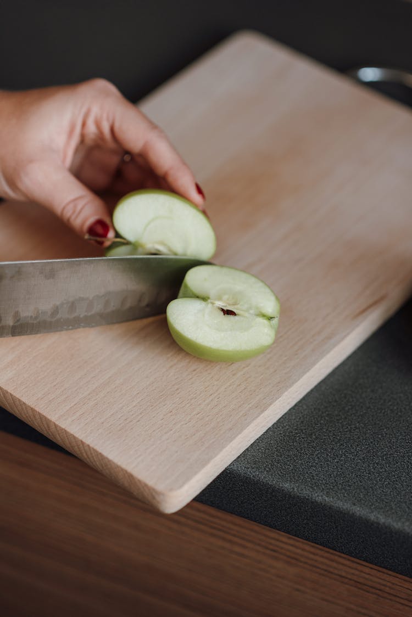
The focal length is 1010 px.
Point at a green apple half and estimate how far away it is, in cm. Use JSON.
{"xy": [223, 314], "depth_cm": 61.9}
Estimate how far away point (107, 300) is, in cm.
64.2
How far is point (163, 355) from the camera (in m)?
0.645
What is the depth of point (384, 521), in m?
0.589
